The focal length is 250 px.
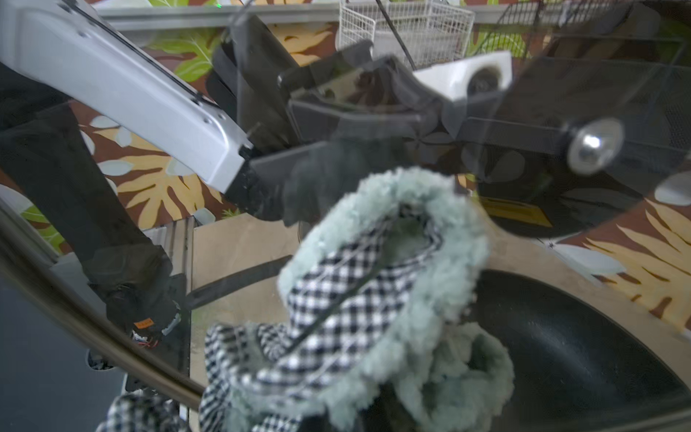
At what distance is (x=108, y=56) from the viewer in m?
0.181

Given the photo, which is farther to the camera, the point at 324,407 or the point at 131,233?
the point at 131,233

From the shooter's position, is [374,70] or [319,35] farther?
[319,35]

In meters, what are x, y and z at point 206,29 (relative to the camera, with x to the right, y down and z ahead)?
(-0.272, -0.339, 0.476)

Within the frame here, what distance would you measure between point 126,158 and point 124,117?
1.448 feet

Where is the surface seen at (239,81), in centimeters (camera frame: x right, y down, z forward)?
(-8.3, -9.8, 19.2)

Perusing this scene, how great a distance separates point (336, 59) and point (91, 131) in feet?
1.996

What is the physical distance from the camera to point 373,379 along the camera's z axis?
0.191 feet

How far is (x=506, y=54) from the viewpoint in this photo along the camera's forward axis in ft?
0.499

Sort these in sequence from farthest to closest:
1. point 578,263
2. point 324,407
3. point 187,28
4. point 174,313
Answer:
point 578,263, point 187,28, point 174,313, point 324,407

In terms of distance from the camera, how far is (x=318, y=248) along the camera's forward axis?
0.064 m

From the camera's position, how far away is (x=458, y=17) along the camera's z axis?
1.916 feet

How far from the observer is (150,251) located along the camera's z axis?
0.353 metres

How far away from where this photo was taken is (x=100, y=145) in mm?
498

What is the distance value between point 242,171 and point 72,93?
137 millimetres

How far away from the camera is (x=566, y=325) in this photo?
1.196 feet

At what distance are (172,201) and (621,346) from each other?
0.870 m
